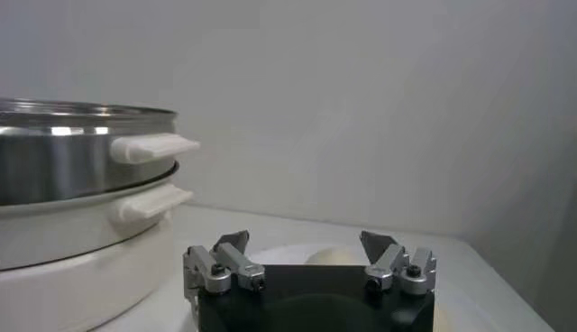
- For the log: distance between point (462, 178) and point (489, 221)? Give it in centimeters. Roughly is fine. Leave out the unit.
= 11
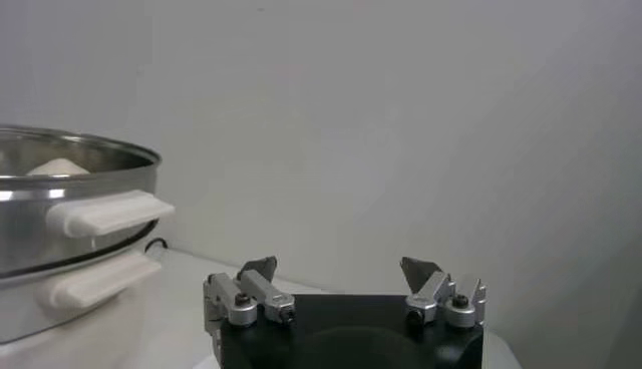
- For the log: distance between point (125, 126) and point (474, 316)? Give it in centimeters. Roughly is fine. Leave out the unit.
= 69
